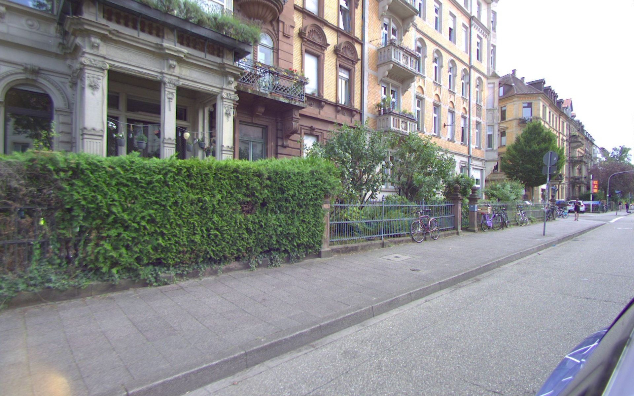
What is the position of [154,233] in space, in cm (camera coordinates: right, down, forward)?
(-244, 58, 505)

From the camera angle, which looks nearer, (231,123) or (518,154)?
(231,123)

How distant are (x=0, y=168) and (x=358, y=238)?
741cm

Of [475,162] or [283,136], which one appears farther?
[475,162]

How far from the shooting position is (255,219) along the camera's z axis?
620 cm

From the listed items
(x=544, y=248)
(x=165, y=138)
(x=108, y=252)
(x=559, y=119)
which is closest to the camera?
(x=108, y=252)

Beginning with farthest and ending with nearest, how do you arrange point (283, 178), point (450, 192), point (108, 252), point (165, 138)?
point (450, 192) → point (165, 138) → point (283, 178) → point (108, 252)

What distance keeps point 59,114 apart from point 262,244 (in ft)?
23.9

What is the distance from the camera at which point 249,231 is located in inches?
244

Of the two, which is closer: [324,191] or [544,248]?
[324,191]

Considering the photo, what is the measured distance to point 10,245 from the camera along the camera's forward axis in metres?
4.05

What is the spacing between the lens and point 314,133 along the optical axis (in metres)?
15.7

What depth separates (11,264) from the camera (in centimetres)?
402

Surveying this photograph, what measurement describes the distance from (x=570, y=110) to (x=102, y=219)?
76.7 m

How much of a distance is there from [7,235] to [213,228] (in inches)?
102

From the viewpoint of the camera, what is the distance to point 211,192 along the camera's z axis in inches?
221

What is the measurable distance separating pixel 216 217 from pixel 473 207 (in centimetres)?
1157

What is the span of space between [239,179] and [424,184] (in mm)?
8408

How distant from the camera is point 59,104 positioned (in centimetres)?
906

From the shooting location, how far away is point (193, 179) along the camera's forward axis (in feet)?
17.7

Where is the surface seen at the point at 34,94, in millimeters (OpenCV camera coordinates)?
(-7555, -2614, 8910)

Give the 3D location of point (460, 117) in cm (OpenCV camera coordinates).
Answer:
(1206, -601, 2668)

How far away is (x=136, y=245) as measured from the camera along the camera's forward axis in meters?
4.91
